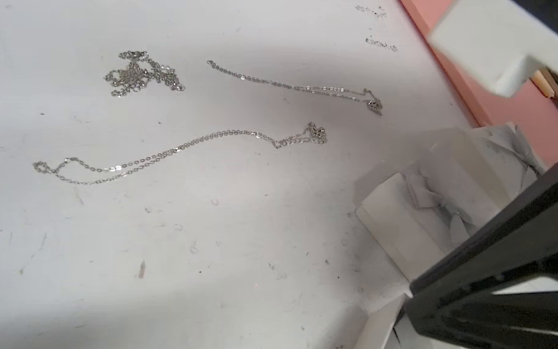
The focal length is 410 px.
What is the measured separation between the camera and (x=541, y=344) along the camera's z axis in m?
0.153

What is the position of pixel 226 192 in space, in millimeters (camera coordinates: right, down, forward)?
(-32, 10, 243)

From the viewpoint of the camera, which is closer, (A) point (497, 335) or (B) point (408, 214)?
(A) point (497, 335)

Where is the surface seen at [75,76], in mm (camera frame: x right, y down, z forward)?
(-125, -55, 245)

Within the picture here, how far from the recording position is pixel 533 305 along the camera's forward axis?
0.166 metres

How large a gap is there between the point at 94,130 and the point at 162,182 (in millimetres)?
48

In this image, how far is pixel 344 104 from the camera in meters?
0.337

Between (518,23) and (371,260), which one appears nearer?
(518,23)

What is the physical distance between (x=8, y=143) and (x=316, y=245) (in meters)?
0.176

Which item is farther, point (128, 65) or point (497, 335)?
point (128, 65)

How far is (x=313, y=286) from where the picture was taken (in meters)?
0.230

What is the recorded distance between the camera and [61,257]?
18.4 cm

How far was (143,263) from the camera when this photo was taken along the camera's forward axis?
0.199 metres

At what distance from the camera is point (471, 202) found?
10.54 inches

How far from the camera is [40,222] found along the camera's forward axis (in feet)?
0.621

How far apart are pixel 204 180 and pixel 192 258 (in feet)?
0.160

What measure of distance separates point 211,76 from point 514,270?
221 mm

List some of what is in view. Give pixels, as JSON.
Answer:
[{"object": "bunched chain", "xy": [140, 77]}]
